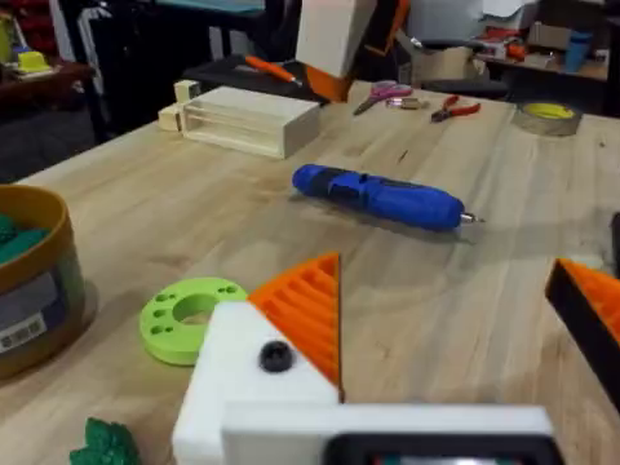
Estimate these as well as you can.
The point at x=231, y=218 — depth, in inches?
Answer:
The point at x=231, y=218 sits about 21.5in away.
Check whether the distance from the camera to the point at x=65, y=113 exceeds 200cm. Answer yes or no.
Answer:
Yes
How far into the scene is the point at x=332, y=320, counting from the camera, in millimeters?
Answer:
Depth: 155mm.
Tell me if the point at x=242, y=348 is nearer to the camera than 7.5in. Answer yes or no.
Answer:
Yes
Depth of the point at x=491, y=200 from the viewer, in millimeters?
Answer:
Roughly 578mm.
